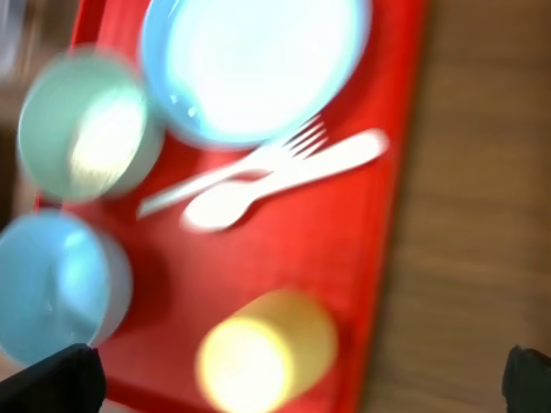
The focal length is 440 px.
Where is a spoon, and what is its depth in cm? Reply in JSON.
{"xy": [219, 206], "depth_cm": 33.8}
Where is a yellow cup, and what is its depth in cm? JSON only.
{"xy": [268, 355], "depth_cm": 23.8}
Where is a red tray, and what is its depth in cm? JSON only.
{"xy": [305, 244], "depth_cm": 32.7}
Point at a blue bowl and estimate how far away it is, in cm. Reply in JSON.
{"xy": [297, 100], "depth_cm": 33.9}
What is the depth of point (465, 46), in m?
0.317
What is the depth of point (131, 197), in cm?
36.8
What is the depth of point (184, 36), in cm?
37.0
